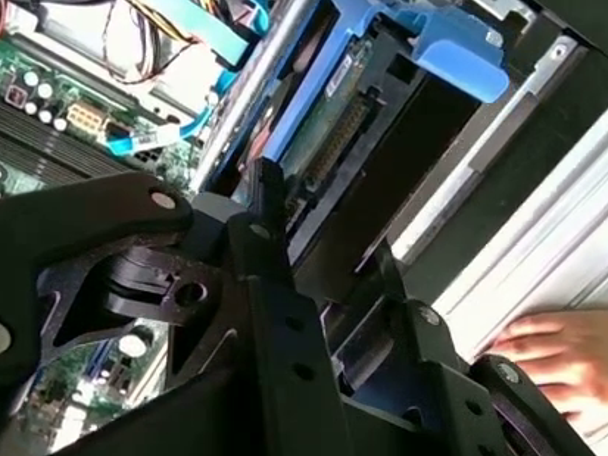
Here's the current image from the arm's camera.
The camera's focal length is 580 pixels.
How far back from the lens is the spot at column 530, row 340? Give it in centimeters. Maybe 43.9 cm.
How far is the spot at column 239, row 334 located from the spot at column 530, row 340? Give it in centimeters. Roughly 39.8 cm in a straight line.
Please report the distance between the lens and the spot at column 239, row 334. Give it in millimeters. That's 90 mm.
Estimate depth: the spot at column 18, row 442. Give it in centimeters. Its depth is about 6.6 cm.
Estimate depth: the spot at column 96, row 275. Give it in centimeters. Somewhere near 10.2 cm.
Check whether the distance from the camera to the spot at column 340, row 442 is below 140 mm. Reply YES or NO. YES.
